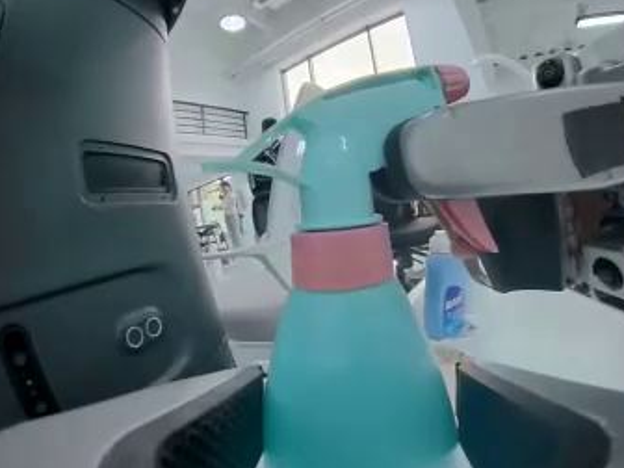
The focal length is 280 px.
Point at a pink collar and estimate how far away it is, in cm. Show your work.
Position in the image: (346, 259)
Endpoints: (292, 265), (391, 253)
Span in pixels = sqrt((391 - 292)^2 + (265 - 253)^2) = 100 px
Actual span: about 3.6 cm
Distance = focal length * actual span / span in pixels = 280 * 3.6 / 100 = 10.1 cm
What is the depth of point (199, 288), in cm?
33.6
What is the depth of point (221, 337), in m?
0.38
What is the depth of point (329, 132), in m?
0.10
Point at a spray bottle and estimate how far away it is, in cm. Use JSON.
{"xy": [359, 448], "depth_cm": 8.3}
